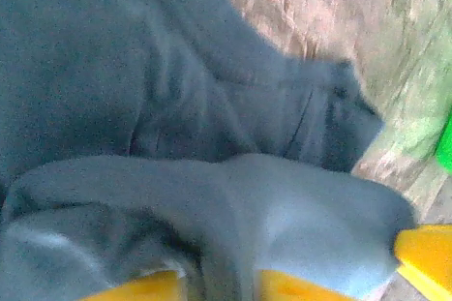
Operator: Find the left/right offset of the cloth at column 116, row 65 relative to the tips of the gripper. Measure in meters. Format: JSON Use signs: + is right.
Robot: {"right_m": -0.037}
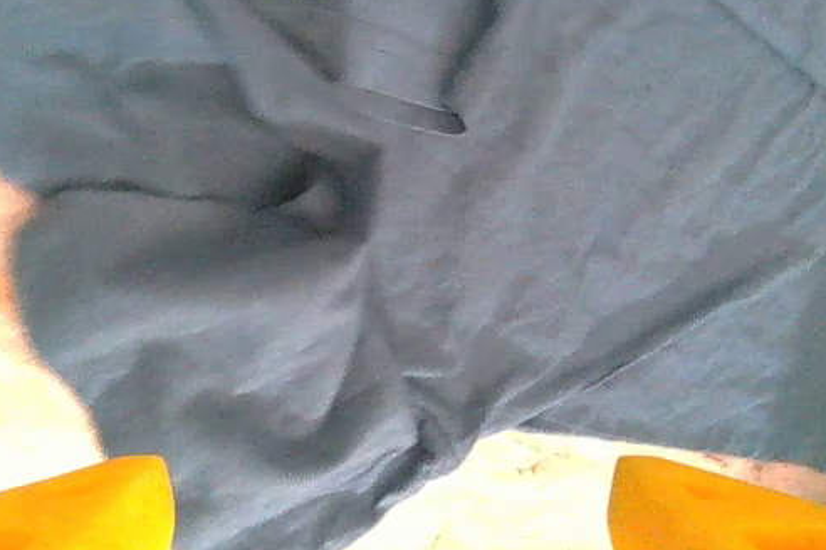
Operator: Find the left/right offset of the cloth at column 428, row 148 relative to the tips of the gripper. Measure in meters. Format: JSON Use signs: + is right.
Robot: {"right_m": 0.014}
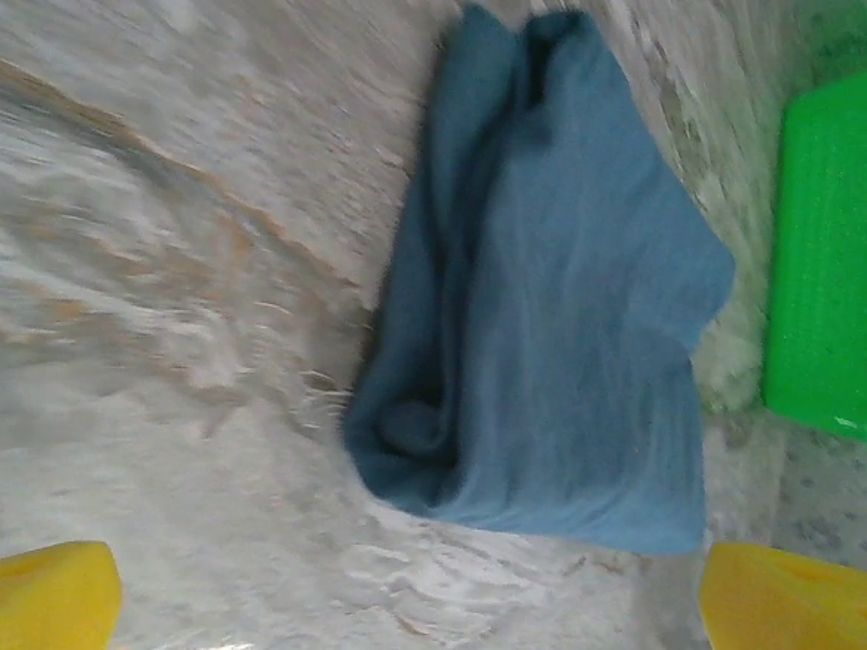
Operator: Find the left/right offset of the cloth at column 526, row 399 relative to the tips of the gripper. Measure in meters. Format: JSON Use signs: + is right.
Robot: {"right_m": 0.040}
